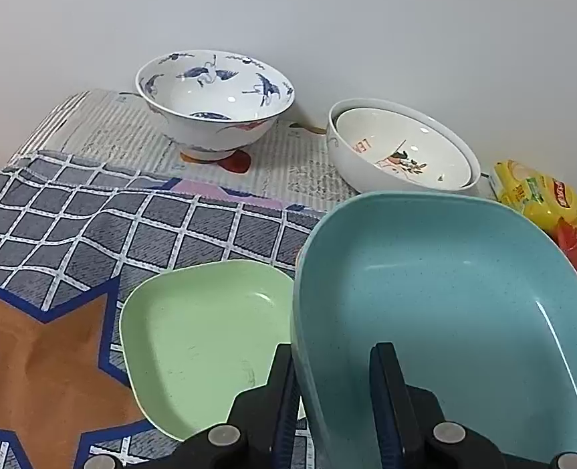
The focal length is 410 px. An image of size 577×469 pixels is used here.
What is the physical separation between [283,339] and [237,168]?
0.744 ft

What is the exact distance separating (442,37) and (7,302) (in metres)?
0.565

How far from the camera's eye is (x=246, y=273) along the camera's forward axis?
1.101ft

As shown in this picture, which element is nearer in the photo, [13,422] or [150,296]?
[13,422]

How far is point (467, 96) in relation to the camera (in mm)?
533

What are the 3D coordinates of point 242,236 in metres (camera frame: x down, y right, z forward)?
(0.002, -0.041, 0.365)

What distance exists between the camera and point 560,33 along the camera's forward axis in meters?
0.445

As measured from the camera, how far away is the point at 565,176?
60.7 centimetres

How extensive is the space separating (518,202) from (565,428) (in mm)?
440

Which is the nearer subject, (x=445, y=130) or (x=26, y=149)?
(x=26, y=149)

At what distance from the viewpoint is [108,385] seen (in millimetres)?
254

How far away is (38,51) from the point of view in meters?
0.490

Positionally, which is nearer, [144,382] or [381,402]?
[381,402]

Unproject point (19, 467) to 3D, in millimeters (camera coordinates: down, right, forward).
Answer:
(147, -183, 195)

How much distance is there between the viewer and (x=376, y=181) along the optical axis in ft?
1.363

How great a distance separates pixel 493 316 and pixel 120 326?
232mm

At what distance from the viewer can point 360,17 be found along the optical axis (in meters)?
0.472
